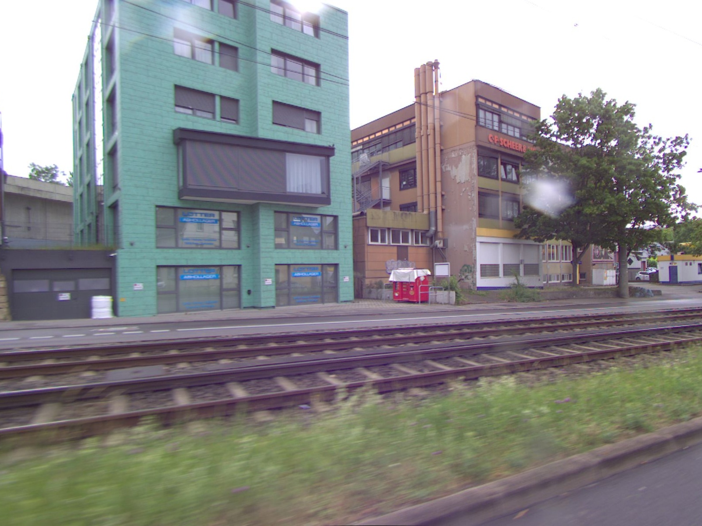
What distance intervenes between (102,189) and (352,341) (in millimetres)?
22523

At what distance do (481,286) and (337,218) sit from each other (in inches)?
461

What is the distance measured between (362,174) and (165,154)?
2354 centimetres

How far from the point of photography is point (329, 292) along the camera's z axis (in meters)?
27.6

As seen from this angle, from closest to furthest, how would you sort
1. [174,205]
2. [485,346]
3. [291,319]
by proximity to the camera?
[485,346] < [291,319] < [174,205]

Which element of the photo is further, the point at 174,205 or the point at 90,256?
the point at 174,205

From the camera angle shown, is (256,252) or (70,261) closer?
(70,261)

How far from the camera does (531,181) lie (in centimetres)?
3229

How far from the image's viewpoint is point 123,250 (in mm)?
21547

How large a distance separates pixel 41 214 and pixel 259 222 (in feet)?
131

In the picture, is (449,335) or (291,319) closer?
(449,335)

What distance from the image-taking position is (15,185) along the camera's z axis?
1848 inches

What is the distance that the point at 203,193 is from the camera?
22842mm

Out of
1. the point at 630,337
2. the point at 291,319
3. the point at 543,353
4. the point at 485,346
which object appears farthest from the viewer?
the point at 291,319

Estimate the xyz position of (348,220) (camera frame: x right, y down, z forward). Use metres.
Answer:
(-0.13, -2.64, 28.06)

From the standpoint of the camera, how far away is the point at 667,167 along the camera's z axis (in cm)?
3254

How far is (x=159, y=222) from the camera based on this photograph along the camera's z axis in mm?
22763

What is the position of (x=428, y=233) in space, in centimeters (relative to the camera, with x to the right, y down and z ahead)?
(656, -237, 3635)

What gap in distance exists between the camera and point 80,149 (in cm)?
3439

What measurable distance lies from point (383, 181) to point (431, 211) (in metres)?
7.51

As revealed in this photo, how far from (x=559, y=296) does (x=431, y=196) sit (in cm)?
1245

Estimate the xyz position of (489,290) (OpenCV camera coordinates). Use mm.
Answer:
(9439, 1819, 28842)

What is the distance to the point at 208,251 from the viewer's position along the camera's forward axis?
23.9 metres
